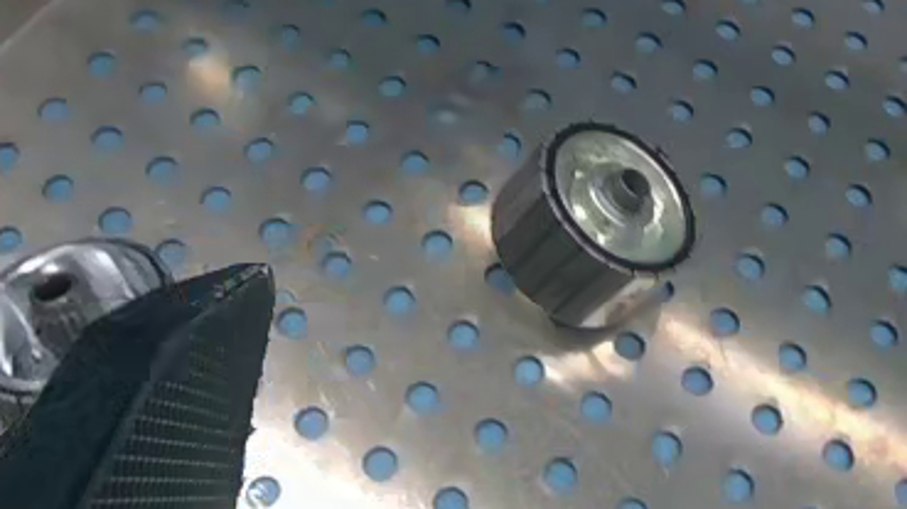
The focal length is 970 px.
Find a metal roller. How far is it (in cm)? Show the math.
Position in the image: (593, 220)
Endpoints: (524, 293), (659, 157)
Size in pixels = √((659 - 524)² + (293 - 157)²) = 192 px
Real size ≈ 4.2 cm
Depth = focal length × real size / size in pixels = 970 × 4.2 / 192 = 21.2 cm
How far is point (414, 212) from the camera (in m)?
0.221
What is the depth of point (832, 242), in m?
0.231
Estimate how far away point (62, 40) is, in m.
0.237
